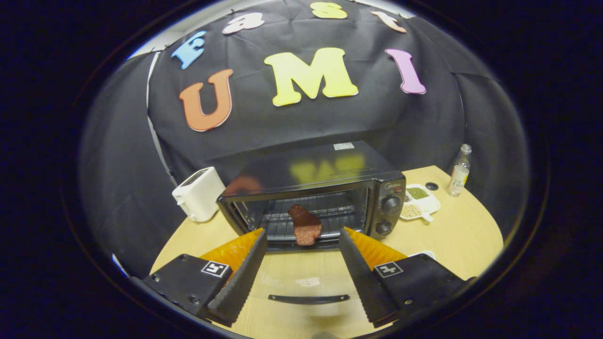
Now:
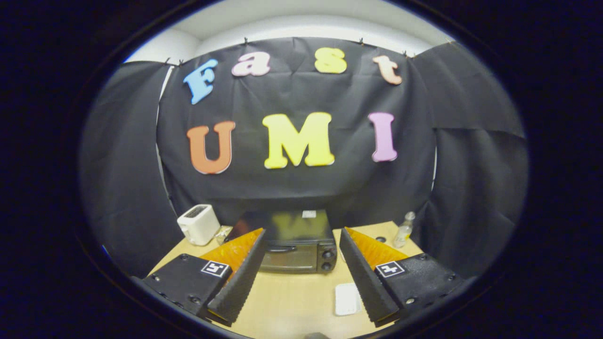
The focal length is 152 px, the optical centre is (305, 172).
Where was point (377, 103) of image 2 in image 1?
[390, 43]
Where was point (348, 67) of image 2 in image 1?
[349, 15]
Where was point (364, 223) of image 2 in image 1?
[406, 168]
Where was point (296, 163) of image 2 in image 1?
[312, 95]
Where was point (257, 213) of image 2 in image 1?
[270, 161]
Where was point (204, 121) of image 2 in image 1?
[197, 79]
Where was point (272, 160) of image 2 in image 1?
[281, 97]
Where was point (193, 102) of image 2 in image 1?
[183, 67]
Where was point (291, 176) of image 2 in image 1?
[308, 113]
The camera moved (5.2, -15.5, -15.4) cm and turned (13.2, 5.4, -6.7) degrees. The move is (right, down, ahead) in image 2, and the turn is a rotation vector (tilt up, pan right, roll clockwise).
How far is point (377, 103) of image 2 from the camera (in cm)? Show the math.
In image 1: (390, 43)
Lens distortion: too large to triangulate
Depth ≈ 68.5 cm
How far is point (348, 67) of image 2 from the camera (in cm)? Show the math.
In image 1: (349, 15)
Lens distortion: too large to triangulate
Depth ≈ 65.5 cm
